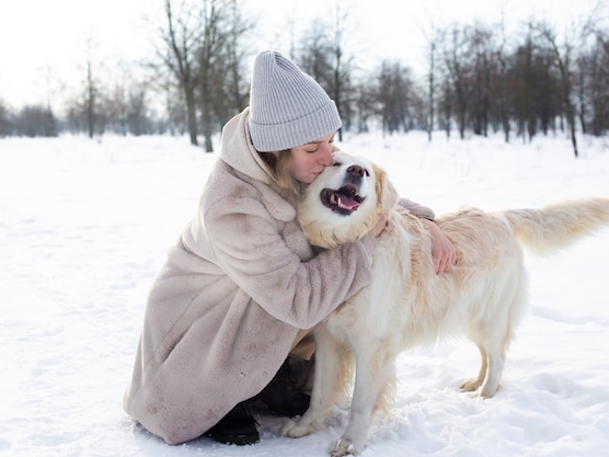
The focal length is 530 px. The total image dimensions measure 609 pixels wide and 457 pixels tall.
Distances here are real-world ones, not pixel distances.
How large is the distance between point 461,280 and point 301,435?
1.10 m

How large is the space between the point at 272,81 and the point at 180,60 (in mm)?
22675

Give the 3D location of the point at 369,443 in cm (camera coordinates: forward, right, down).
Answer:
(232, 29, 95)

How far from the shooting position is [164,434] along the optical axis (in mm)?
2216

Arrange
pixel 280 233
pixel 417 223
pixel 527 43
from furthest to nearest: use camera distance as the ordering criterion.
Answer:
1. pixel 527 43
2. pixel 417 223
3. pixel 280 233

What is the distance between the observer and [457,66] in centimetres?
3593

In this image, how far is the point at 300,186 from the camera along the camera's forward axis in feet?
7.51

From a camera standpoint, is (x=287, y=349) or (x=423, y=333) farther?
(x=423, y=333)

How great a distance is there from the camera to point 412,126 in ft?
209

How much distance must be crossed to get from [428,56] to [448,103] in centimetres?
424

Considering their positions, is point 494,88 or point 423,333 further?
point 494,88

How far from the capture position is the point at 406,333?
2533 mm

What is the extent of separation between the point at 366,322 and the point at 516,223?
4.22 ft

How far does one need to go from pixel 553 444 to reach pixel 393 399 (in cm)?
69

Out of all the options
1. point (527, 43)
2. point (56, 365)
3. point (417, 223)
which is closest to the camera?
point (417, 223)

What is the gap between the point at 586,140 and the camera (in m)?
28.0

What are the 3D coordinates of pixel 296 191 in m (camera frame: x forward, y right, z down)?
(2.25, -0.03, -0.16)

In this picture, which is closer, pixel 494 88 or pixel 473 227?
pixel 473 227

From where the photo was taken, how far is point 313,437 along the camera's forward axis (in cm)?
241

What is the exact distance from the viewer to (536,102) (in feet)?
120

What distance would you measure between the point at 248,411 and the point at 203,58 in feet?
72.5

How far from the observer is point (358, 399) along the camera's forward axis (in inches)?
91.3

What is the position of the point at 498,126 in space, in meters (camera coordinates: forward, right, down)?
(50.02, 18.52, -9.71)
